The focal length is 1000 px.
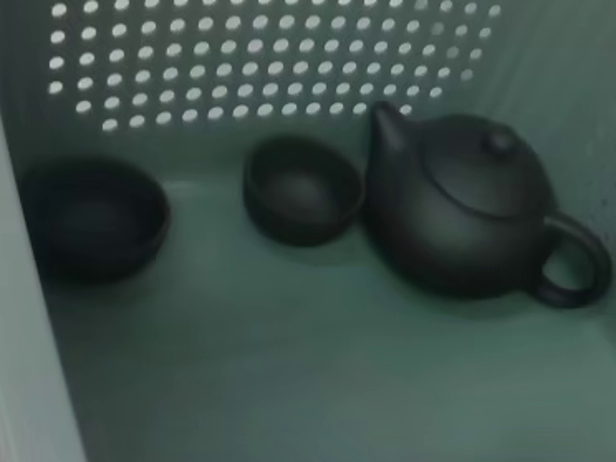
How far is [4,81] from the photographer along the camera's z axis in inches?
13.15

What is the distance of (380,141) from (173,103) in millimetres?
81

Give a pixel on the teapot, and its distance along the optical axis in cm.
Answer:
(476, 212), 37.6 cm

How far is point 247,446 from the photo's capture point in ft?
1.115

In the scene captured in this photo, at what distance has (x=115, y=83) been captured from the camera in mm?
362

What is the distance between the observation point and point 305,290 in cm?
38.8

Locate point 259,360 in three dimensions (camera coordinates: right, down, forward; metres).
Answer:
(-0.018, 0.047, 0.363)

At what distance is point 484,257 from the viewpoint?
38.0 centimetres

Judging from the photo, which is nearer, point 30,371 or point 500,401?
point 30,371

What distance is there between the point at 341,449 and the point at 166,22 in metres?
0.158

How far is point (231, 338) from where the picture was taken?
367 millimetres

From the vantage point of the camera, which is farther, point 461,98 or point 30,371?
point 461,98

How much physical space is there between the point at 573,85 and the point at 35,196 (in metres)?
0.209

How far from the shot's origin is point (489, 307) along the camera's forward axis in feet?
1.332

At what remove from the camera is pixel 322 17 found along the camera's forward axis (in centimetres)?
37.2

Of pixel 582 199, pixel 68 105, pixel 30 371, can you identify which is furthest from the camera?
pixel 582 199

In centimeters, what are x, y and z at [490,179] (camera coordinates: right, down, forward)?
(7.0, -2.0, 38.0)

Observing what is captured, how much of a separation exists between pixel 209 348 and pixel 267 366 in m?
0.022
